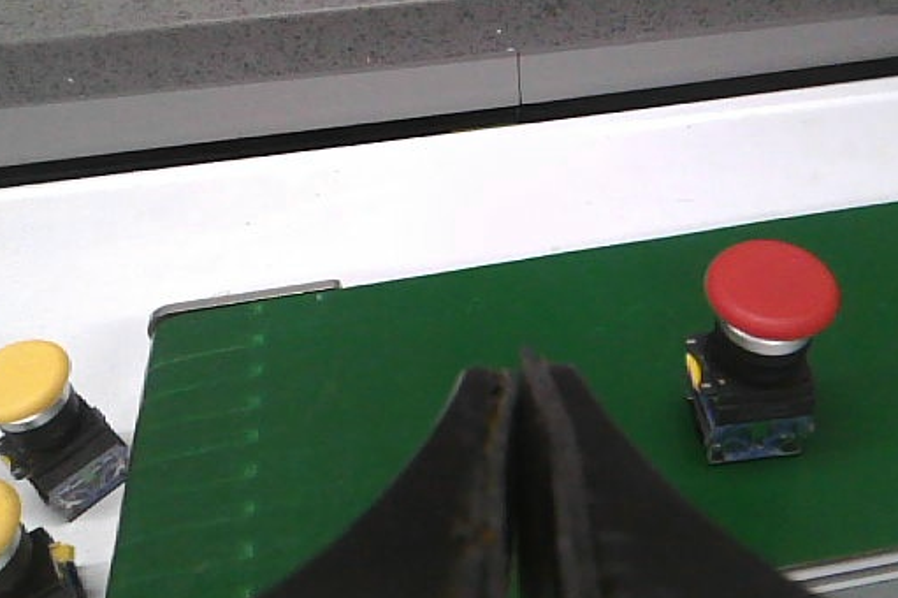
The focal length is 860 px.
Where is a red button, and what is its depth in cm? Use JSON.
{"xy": [770, 289], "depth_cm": 26.5}
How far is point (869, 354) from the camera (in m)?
0.329
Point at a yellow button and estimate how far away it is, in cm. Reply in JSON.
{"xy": [21, 379], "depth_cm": 33.2}
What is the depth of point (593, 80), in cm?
55.1
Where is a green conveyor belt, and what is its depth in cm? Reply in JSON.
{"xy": [287, 405], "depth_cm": 32.5}
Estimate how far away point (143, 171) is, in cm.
54.1
